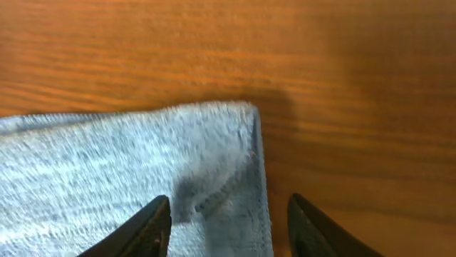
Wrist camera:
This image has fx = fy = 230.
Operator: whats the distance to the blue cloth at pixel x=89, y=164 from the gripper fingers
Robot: ~88 mm
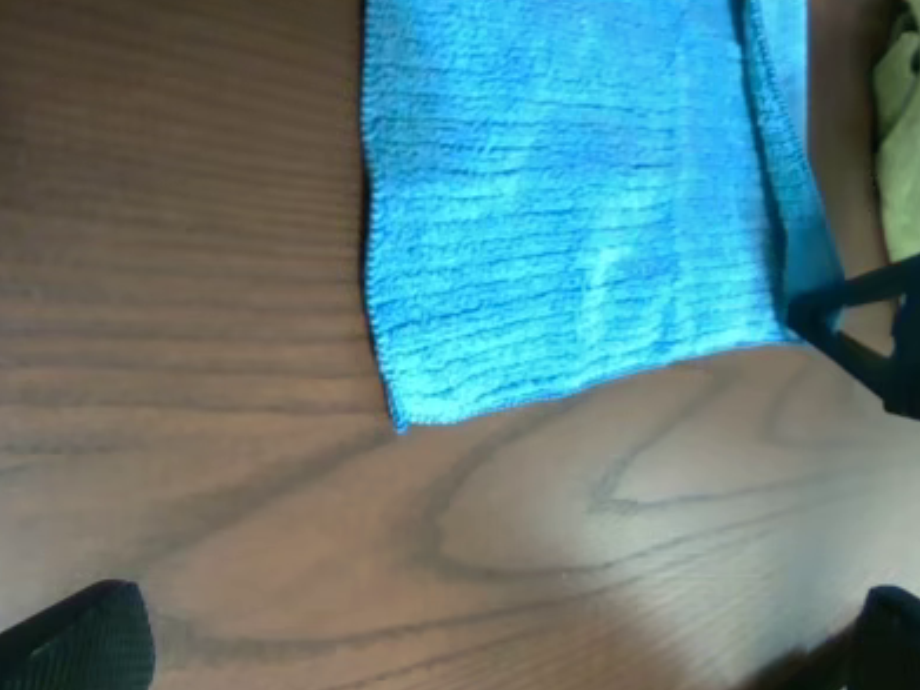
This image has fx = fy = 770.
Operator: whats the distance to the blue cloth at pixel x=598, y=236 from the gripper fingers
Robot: ~213 mm
